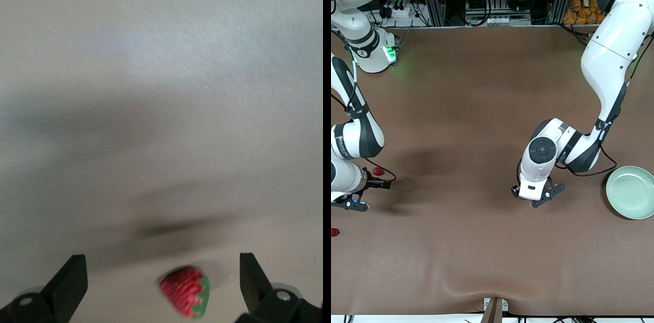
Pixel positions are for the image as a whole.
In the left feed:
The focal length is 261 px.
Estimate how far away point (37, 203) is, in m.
0.172
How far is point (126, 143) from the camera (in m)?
0.167
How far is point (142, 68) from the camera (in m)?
0.154
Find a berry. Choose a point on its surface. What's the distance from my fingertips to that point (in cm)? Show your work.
Where the fingertips would meet: at (163, 257), depth: about 16.4 cm
Berry: at (186, 290), depth: about 18.2 cm
Forward = object depth - fingertip depth = 18.2 - 16.4 = 1.8 cm
Right of the fingertips: about 1.5 cm
Down from the fingertips: about 3.0 cm
Straight-line distance = sqrt(forward^2 + right^2 + down^2) = sqrt(1.8^2 + 1.5^2 + 3.0^2) = 3.8 cm
